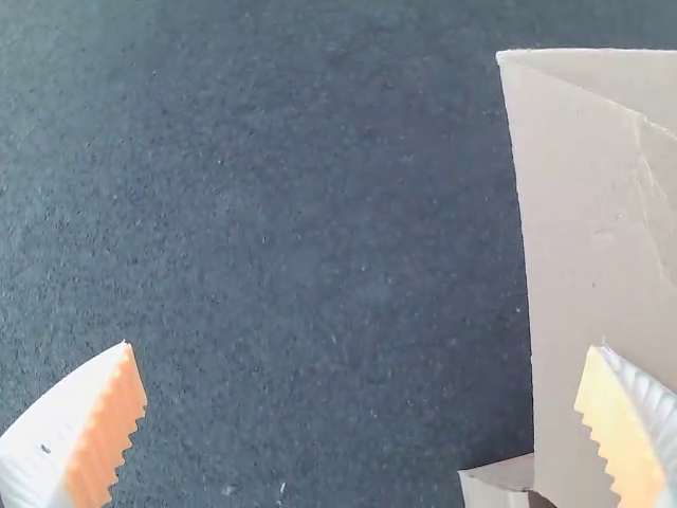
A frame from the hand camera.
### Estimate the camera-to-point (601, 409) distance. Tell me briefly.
Point (601, 409) sits about 114mm away.

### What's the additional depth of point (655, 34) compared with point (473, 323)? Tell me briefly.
Around 64mm deeper.

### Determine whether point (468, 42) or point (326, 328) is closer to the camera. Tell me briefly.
It looks like point (326, 328) is nearer.

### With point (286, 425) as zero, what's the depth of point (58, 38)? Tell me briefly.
Around 62mm deeper.

